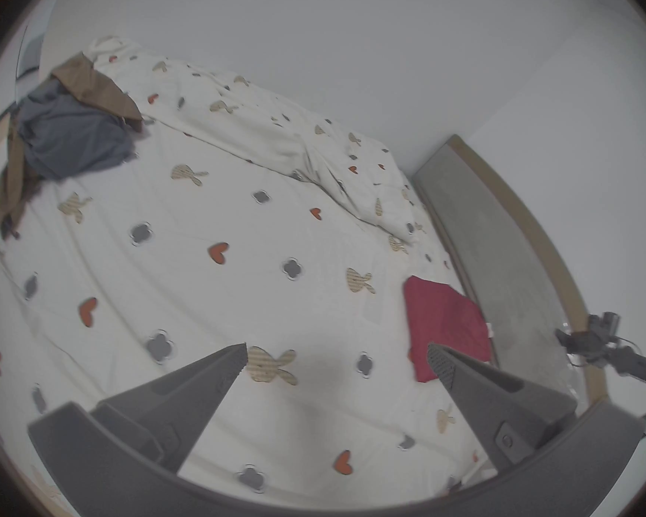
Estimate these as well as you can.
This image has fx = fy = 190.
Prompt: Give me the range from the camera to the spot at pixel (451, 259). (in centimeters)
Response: 80.4 cm

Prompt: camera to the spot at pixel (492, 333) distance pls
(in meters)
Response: 0.566 m

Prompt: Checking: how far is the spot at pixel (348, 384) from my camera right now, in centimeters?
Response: 30.2 cm

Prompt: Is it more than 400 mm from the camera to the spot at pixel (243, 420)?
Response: no

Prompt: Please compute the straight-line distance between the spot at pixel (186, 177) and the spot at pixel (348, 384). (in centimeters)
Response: 53.1 cm

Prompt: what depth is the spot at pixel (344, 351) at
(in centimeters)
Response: 33.4 cm

